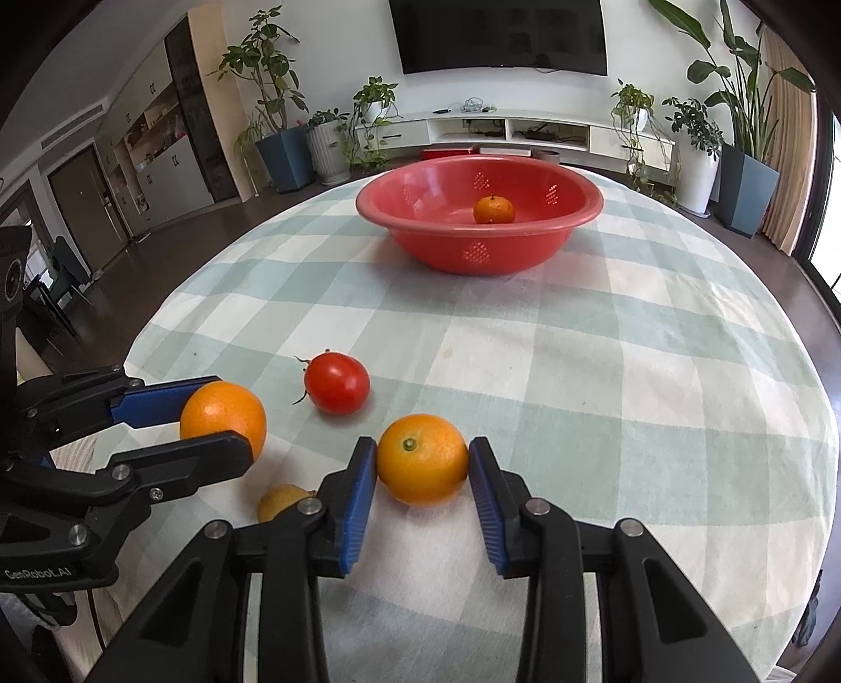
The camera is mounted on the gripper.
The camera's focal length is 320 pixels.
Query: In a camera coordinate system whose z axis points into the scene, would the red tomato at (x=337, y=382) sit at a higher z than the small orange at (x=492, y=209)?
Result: no
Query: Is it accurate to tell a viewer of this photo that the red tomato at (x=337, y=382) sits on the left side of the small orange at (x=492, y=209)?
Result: yes
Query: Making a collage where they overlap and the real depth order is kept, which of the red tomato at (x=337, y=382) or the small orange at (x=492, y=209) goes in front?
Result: the red tomato
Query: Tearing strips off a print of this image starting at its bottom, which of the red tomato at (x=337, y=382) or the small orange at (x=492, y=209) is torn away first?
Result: the red tomato
